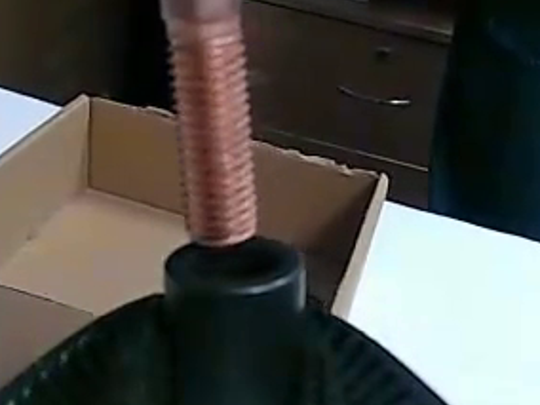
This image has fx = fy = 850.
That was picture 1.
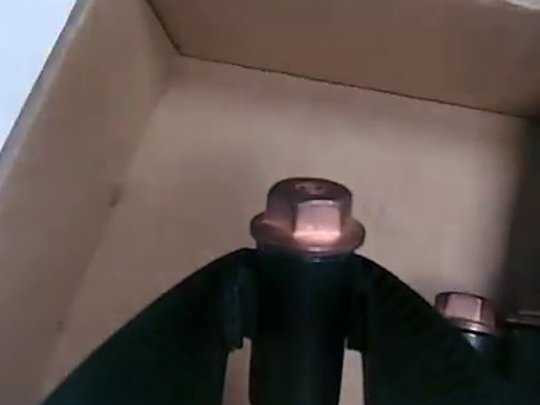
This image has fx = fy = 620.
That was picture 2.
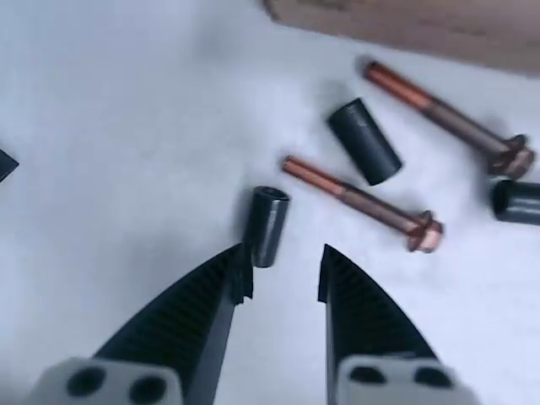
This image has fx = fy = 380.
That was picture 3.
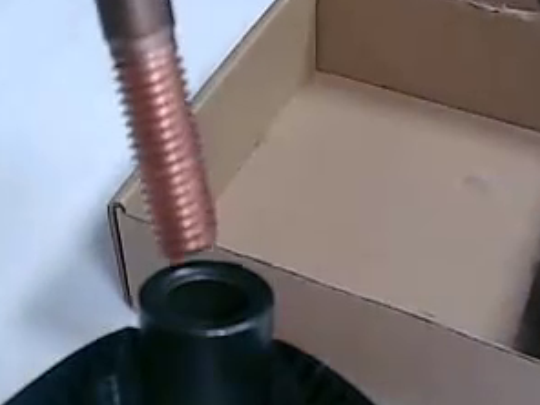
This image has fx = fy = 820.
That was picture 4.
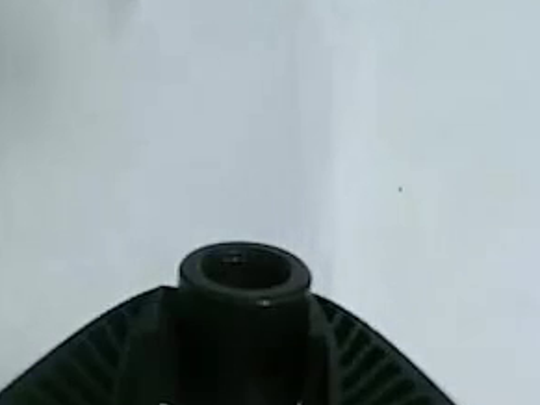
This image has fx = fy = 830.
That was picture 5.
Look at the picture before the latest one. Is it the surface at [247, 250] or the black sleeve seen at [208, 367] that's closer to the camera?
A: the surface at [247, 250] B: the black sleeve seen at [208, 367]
B

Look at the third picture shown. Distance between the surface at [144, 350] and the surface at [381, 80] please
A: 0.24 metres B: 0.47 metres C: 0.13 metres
C

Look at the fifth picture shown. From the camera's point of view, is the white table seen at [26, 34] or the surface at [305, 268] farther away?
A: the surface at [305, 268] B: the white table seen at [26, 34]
B

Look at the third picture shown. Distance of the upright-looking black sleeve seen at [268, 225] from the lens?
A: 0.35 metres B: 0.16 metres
B

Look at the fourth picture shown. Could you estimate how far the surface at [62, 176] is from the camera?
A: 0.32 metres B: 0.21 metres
A

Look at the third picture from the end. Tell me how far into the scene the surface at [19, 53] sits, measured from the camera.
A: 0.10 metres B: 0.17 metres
B

